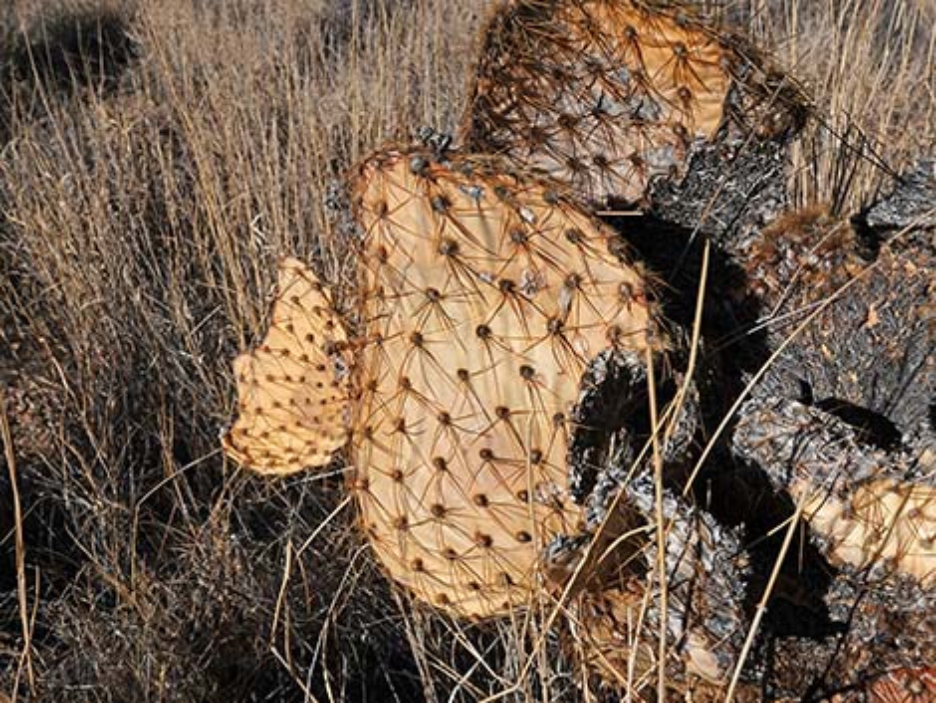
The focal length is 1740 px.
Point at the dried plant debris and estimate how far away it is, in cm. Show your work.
Location: (453, 369)
Edge pixels: (417, 596), (488, 162)
Size in the image = √((488 − 417)² + (596 − 162)²) = 440 px
True size ≈ 22.0 cm
Distance = focal length × true size / size in the image = 1740 × 22.0 / 440 = 87.0 cm
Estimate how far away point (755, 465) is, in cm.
93.4
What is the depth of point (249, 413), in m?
1.053
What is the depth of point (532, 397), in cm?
86.6
